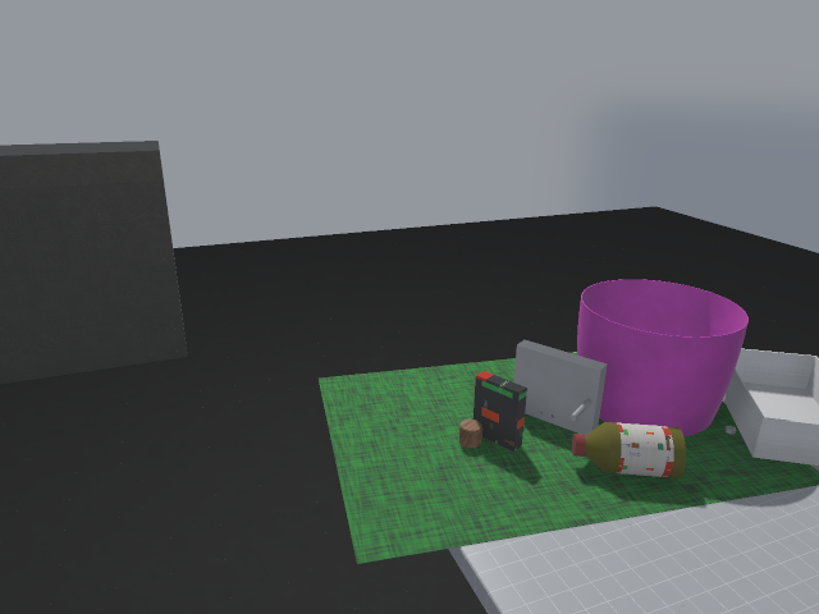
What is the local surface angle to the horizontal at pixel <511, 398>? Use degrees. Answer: 89 degrees
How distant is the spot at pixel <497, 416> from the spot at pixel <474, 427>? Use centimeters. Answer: 3.7 centimetres
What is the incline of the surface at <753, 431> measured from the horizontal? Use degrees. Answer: 89 degrees
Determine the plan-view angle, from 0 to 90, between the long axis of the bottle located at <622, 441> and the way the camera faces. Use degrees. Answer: 84 degrees
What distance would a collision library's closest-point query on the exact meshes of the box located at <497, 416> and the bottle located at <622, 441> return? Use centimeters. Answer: 6.9 centimetres
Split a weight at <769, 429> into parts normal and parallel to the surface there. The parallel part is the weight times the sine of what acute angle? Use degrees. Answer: 90 degrees
